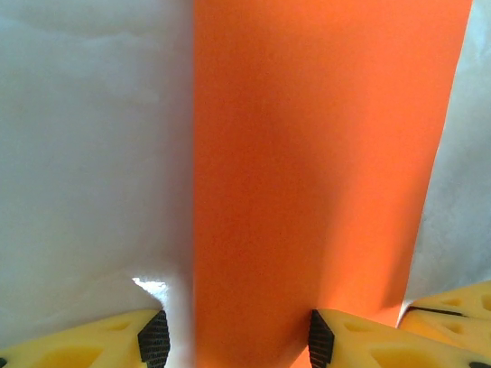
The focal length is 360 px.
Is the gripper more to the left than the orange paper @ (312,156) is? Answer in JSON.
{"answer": true}
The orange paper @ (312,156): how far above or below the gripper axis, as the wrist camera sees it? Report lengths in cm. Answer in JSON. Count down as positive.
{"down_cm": -4.0}
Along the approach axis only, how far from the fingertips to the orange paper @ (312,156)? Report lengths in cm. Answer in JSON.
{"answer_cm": 1.9}
